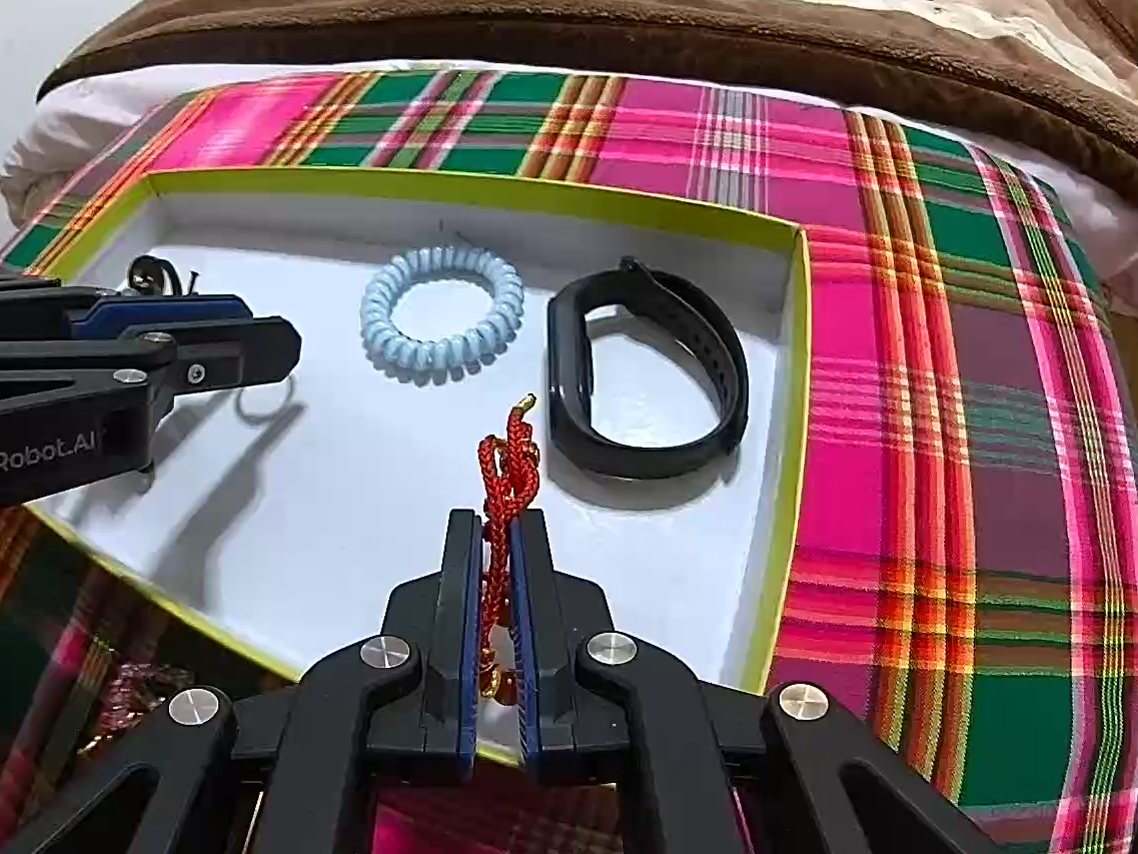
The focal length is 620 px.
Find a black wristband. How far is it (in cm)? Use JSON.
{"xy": [669, 301], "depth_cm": 16.7}
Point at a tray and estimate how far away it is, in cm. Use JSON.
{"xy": [279, 518], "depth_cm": 16.0}
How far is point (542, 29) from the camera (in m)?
0.396
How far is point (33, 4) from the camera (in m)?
0.974
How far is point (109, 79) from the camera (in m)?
0.541
